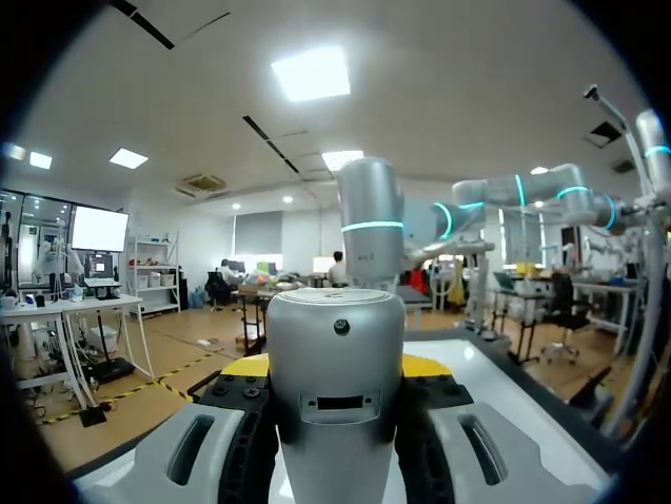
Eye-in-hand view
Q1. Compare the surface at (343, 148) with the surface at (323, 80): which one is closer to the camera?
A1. The surface at (323, 80)

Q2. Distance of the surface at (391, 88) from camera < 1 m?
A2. No

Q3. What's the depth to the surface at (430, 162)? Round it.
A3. ~3.2 m

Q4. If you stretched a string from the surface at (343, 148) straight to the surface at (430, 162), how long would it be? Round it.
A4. ~1.4 m

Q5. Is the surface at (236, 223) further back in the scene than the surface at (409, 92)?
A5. Yes

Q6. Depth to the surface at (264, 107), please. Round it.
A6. ~1.9 m

